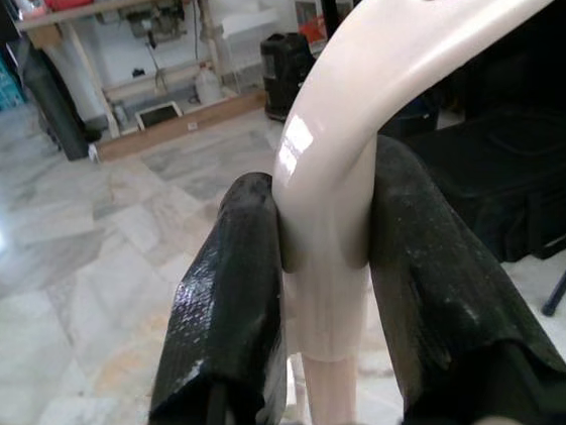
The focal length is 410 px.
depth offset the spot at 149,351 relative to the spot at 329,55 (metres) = 0.932
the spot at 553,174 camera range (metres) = 0.901
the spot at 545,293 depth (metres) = 0.930
